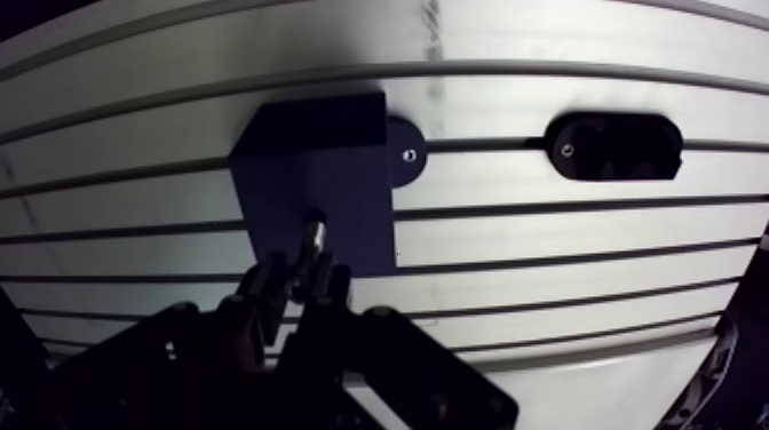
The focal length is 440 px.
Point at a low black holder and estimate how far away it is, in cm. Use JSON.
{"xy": [324, 156], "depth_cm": 19.2}
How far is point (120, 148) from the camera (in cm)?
26.2
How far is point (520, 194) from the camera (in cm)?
28.4
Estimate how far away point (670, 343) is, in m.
0.38
